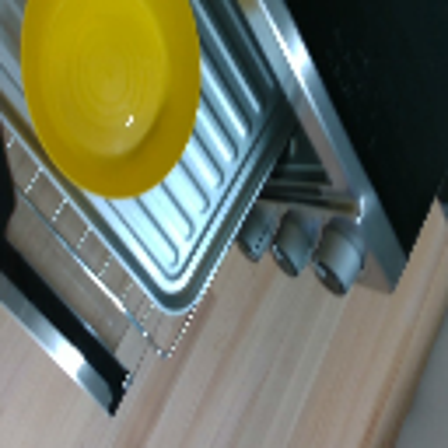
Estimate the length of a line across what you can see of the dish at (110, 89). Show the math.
Physical size ~ 11.9 cm
Edges: (26, 99), (197, 99)
Apparent size = 197 - 26 = 171 px
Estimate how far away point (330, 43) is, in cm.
28.6
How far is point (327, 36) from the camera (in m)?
0.284
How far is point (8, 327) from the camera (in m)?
0.369
